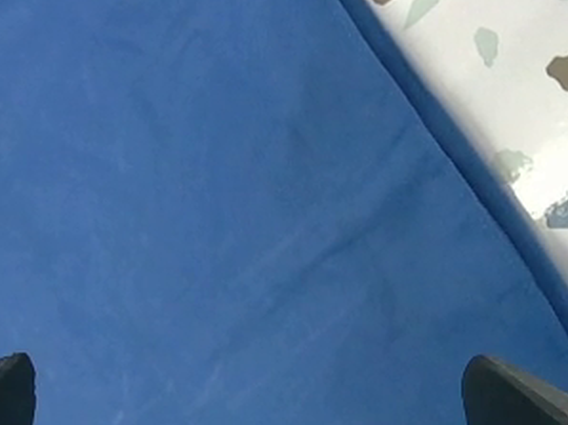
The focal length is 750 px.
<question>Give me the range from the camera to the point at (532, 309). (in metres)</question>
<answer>approx. 0.221 metres</answer>
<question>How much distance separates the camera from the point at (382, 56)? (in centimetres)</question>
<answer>approx. 24.3 centimetres</answer>
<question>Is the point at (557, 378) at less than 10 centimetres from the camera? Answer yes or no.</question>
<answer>no</answer>
